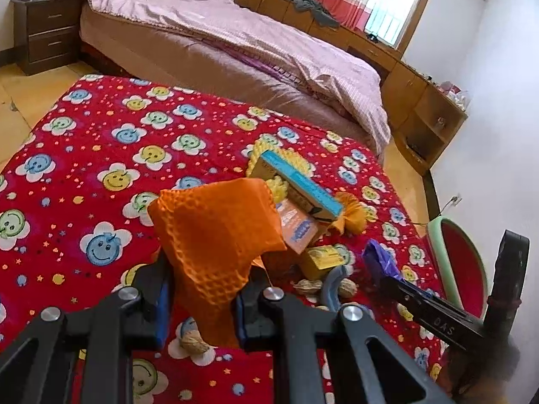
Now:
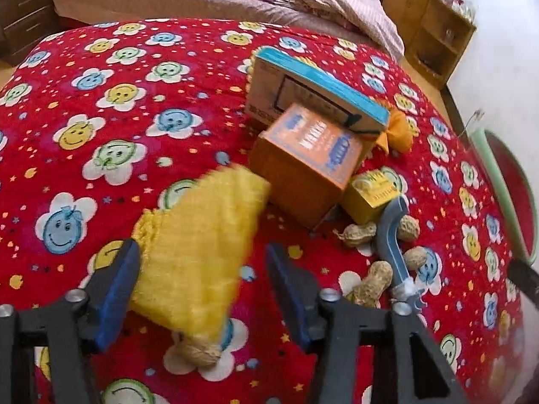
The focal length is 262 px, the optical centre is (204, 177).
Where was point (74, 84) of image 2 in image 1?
[114, 134]
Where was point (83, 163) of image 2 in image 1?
[123, 204]
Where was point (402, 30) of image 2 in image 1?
[396, 114]
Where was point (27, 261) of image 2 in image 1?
[71, 266]
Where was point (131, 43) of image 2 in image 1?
[161, 108]
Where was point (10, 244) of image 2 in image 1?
[56, 249]
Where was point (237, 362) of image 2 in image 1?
[217, 354]
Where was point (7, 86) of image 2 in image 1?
[51, 113]
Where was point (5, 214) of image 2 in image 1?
[53, 226]
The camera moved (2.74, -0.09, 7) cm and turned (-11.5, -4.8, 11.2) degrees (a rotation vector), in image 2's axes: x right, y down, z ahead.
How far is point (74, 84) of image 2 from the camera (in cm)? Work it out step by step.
In image 1: (114, 134)
Lens distortion: too large to triangulate
Estimated depth ≈ 21.1 cm
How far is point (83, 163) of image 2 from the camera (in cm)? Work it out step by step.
In image 1: (123, 204)
Lens distortion: too large to triangulate
Estimated depth ≈ 15.8 cm
